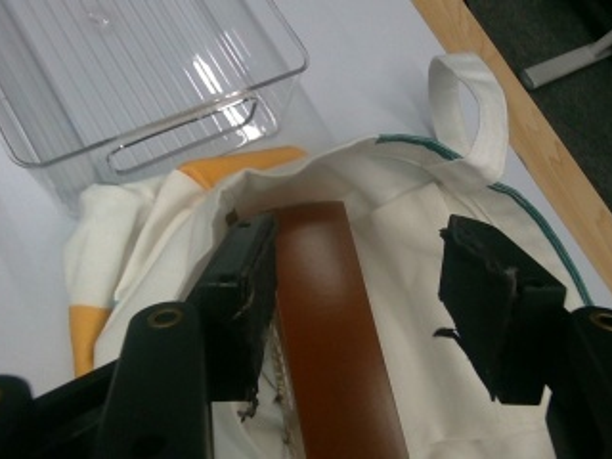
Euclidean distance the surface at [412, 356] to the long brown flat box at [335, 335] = 8.9cm
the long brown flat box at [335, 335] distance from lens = 20.4cm
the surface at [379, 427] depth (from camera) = 19.5cm
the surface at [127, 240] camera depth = 21.1cm
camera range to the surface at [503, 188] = 20.2cm
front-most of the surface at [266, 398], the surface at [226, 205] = The surface at [226, 205]
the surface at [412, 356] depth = 26.7cm
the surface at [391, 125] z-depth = 33.3cm
